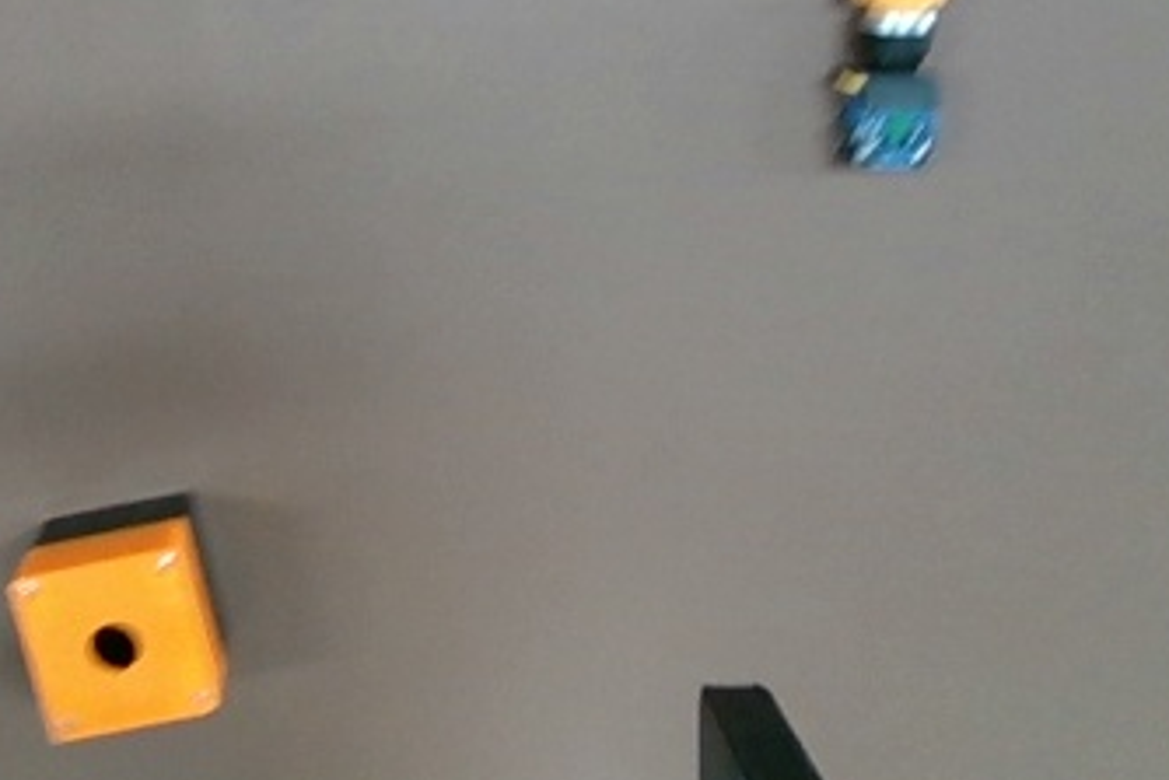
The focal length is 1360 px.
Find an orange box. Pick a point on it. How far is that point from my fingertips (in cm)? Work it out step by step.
Where the fingertips would meet: at (299, 715), depth ≈ 16.4 cm
Orange box: at (113, 610), depth ≈ 57.0 cm
Forward = object depth − fingertip depth = 57.0 − 16.4 = 40.6 cm
Right of the fingertips ≈ -10.5 cm
Down from the fingertips ≈ 10.4 cm
Straight-line distance = √(forward² + right² + down²) = √(40.6² + (-10.5)² + 10.4²) = 43.2 cm
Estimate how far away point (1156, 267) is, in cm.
61.3
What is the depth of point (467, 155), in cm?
59.7
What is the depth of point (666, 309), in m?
0.612
